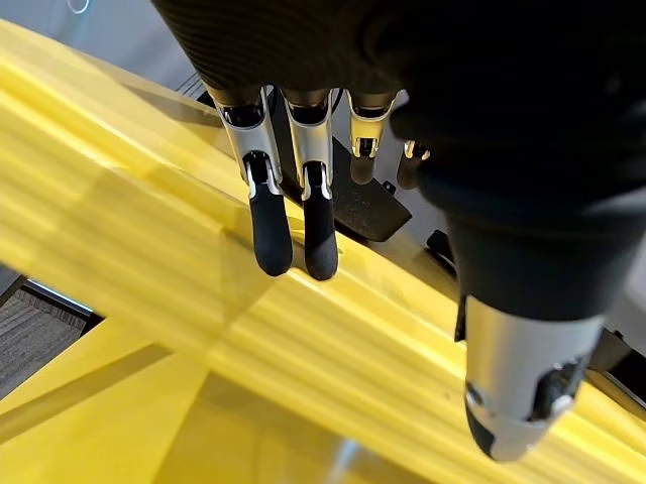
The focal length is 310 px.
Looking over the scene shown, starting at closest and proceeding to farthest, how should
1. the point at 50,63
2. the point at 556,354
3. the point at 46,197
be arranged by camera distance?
the point at 556,354, the point at 46,197, the point at 50,63

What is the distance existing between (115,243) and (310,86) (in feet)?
0.298

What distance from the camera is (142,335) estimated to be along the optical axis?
0.405 feet

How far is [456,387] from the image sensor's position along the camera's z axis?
137 mm

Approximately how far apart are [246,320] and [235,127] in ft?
0.238

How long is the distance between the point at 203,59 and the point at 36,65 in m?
0.109

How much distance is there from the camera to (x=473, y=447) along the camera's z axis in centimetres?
14.5

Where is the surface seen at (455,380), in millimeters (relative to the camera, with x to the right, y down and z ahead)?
(54, 52, 137)

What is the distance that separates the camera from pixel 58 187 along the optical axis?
0.359 feet

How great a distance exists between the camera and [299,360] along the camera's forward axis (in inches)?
5.26

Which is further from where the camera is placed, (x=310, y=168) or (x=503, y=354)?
(x=310, y=168)

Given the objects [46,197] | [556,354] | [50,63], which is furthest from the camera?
[50,63]

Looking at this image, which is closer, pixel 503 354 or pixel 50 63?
pixel 503 354

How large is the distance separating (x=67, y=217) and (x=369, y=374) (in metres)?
0.130

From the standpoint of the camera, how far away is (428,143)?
2.28 inches

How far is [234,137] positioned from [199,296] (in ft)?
0.203

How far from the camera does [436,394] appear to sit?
13.8cm

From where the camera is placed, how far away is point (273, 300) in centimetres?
12.6

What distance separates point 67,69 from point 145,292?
13.7 cm

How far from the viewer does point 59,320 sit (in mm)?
777

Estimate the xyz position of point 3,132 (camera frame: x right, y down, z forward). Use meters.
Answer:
(-0.109, -0.043, 0.104)

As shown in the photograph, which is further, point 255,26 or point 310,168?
point 310,168

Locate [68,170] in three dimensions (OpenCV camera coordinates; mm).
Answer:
(-89, -31, 108)
